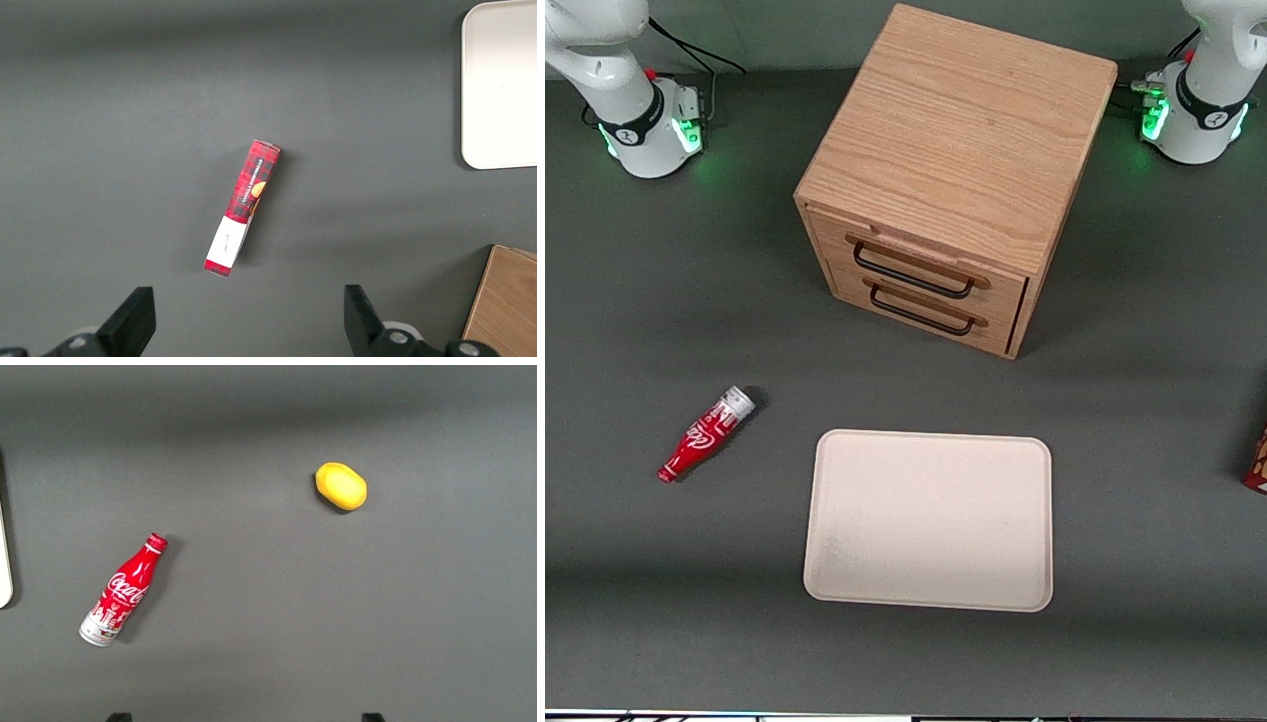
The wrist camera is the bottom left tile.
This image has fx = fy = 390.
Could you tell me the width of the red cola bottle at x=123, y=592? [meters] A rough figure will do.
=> The width of the red cola bottle at x=123, y=592 is 0.05 m.
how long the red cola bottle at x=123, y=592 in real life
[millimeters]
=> The overall length of the red cola bottle at x=123, y=592 works out to 192 mm.
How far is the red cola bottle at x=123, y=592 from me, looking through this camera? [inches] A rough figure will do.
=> The red cola bottle at x=123, y=592 appears at a camera distance of 22 in.
